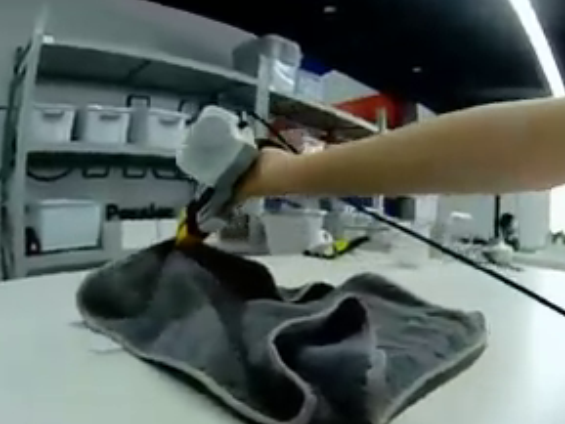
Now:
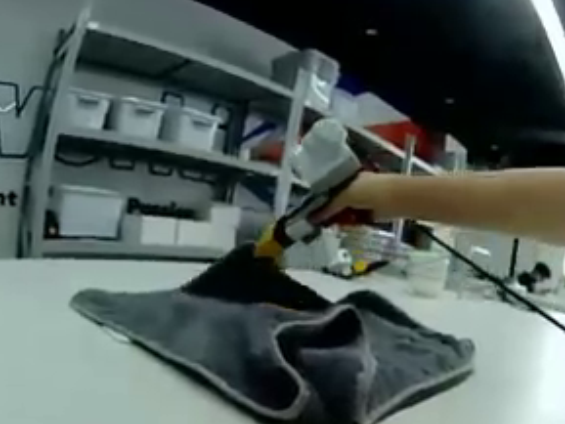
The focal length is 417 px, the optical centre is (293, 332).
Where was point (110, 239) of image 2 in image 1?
[92, 248]
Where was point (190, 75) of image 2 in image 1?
[152, 75]
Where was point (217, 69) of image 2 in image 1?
[178, 66]
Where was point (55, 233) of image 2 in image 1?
[37, 249]
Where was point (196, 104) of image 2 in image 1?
[162, 103]
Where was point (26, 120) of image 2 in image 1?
out of view
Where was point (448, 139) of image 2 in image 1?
[419, 108]
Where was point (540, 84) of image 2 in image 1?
[505, 44]
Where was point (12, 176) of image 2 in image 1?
out of view
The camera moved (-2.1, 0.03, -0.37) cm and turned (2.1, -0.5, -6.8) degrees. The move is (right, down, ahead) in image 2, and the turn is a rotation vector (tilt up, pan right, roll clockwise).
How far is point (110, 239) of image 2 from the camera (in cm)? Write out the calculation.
Match in image 1: (92, 248)
Lens distortion: too large to triangulate
Estimated depth ≈ 216.8 cm
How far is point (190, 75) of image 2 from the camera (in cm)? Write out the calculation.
Match in image 1: (152, 75)
Lens distortion: too large to triangulate
Estimated depth ≈ 222.1 cm
